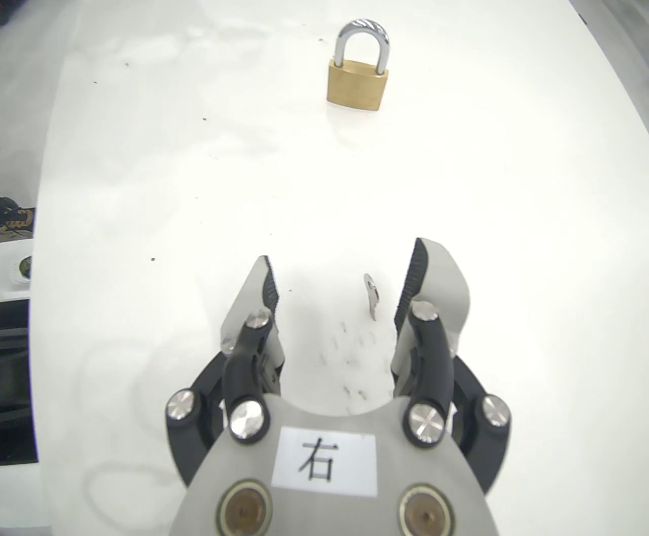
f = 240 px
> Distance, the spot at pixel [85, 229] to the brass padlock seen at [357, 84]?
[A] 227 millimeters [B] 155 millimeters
A
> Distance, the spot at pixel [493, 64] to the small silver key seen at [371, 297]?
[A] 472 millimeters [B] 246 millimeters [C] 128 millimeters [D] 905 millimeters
B
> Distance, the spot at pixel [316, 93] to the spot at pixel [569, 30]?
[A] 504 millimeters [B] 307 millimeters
B
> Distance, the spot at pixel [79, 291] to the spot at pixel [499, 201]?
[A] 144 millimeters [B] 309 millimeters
B
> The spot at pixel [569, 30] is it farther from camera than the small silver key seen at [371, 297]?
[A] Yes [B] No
A
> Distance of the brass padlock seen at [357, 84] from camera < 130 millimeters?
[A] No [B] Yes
A
